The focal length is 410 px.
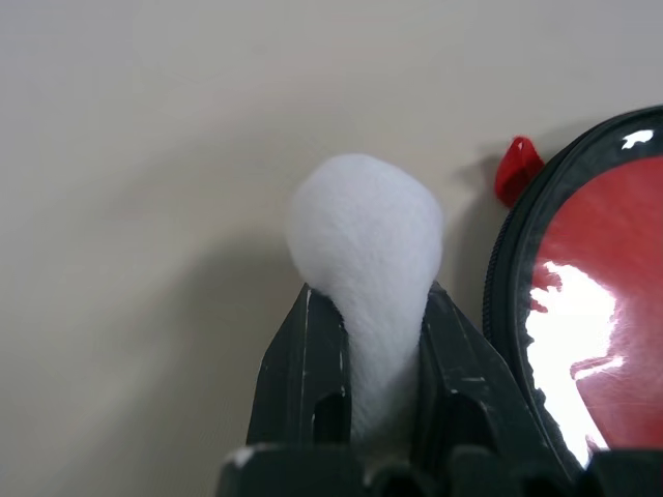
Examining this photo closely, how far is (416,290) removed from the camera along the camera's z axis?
6.9 centimetres

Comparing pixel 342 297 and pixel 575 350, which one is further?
pixel 575 350

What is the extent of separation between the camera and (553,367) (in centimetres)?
11.9

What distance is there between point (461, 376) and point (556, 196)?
103 millimetres

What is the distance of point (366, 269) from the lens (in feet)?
0.225

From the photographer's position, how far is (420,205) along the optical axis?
0.075 meters

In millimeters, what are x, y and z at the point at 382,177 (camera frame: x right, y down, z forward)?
(9, -13, 75)

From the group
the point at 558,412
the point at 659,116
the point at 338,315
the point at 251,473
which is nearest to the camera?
the point at 251,473

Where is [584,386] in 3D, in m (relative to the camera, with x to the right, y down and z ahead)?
(0.074, 0.040, 0.118)

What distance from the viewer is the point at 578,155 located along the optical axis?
0.141 meters

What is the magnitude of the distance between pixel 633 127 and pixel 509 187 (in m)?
0.054

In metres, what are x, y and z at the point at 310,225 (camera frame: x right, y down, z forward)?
(-0.004, -0.005, 0.075)

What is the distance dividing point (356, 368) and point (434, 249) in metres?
0.026

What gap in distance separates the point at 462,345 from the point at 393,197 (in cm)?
2.8

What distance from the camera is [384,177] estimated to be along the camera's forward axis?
0.248 ft

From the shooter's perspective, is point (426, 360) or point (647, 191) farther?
point (647, 191)

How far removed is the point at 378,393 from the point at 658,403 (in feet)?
0.343

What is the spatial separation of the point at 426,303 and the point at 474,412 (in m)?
0.020

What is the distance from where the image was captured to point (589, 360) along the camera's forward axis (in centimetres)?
12.1

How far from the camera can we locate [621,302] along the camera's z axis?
12.9cm

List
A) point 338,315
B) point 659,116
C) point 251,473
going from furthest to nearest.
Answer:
point 659,116 → point 338,315 → point 251,473

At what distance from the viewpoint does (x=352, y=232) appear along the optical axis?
7.1 centimetres

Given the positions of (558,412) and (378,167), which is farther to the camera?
(558,412)
